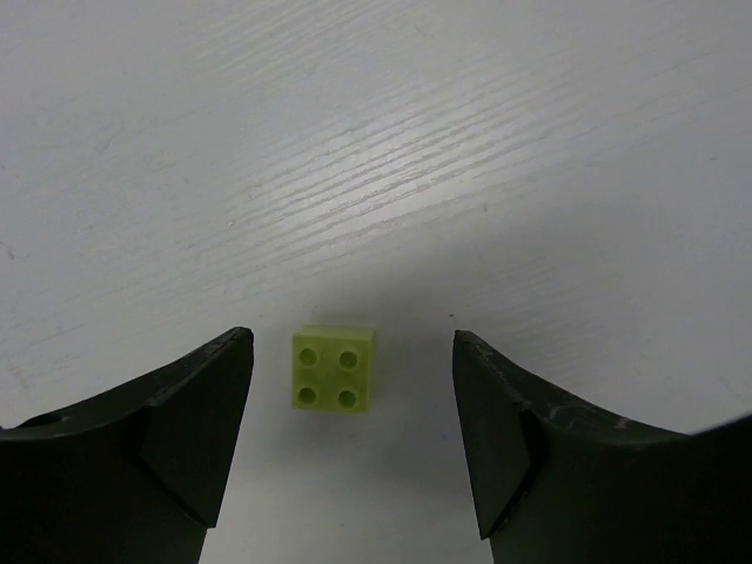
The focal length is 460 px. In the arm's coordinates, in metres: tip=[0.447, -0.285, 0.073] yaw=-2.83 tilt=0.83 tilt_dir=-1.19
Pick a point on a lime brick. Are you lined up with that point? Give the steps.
Lime brick: pixel (333, 357)
Where the gripper would land if lowered straight down: (364, 318)
Error right in the picture ≈ -0.011 m
Error up in the picture ≈ -0.013 m
Picture right, in the arm's axes = (cos(yaw), sin(yaw)) = (cos(-2.83), sin(-2.83)) = (-0.952, -0.307)
Picture up, in the arm's axes = (-sin(yaw), cos(yaw)) = (0.307, -0.952)
Move = error right × picture right + error up × picture up = -0.011 × (-0.952, -0.307) + (-0.013) × (0.307, -0.952) = (0.006, 0.016) m
New position = tip + move = (0.447, -0.285) + (0.006, 0.016) = (0.453, -0.269) m
Distance to move = √(0.006² + 0.016²) = 0.017 m
Lined up (within 0.02 m)? 0.017 < 0.02, so yes
